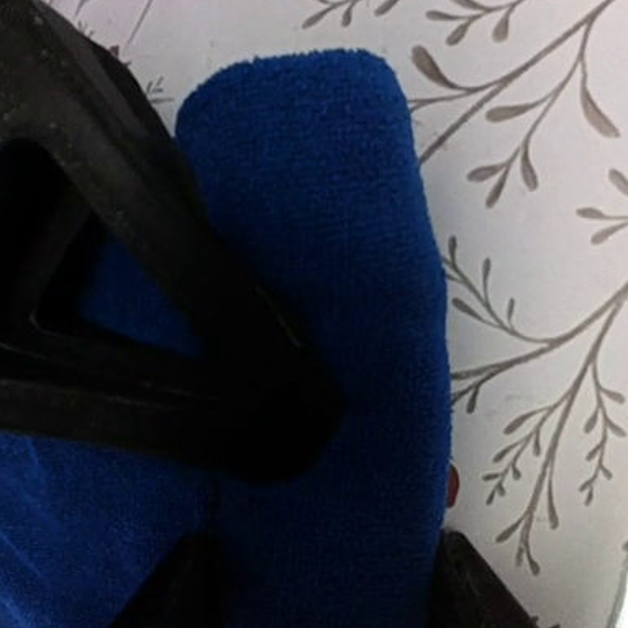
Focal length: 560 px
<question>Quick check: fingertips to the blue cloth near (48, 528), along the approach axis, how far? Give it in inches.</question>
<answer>0.7 inches</answer>
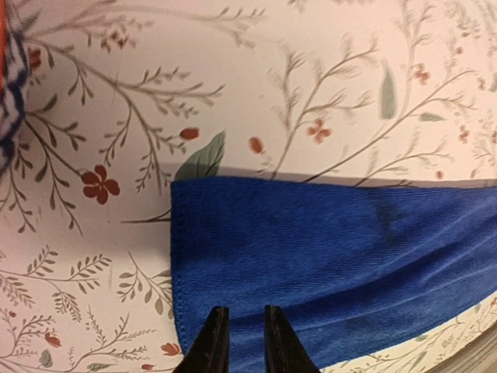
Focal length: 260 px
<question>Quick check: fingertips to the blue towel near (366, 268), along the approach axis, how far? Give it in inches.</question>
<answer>1.8 inches</answer>
